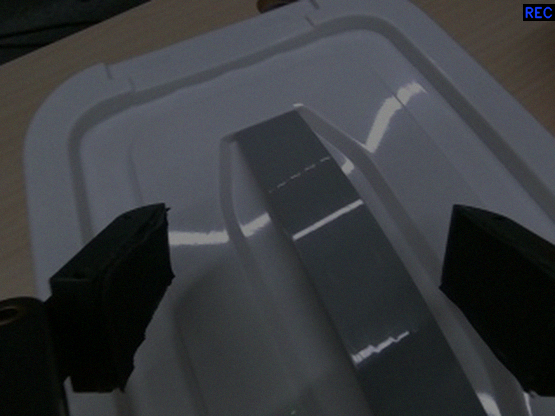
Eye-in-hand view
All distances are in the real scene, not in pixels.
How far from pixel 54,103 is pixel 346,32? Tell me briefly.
Approximately 13.3 cm.
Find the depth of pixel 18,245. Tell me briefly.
Looks like 26.7 cm.
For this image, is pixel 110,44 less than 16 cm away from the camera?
no
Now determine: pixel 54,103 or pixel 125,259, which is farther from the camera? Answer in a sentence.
The farther one is pixel 54,103.
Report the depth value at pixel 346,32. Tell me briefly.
Close to 18.0 cm.
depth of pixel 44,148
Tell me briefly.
Estimated at 14.3 cm.
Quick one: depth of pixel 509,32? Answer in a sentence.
Its depth is about 33.7 cm.
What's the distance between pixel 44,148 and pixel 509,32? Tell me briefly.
38.0 cm or so.
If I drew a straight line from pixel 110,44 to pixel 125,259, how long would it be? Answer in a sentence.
It's about 35.6 cm.
